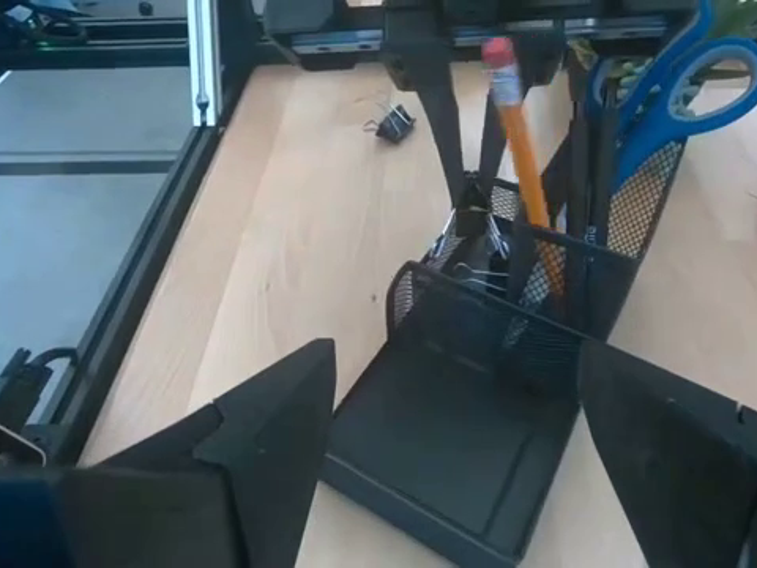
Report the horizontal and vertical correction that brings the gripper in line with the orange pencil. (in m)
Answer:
Right: 0.023 m, then up: 0.072 m.
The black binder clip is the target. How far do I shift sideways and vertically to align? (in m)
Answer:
Left: 0.028 m, then up: 0.028 m.
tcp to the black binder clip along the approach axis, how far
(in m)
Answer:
0.341 m.
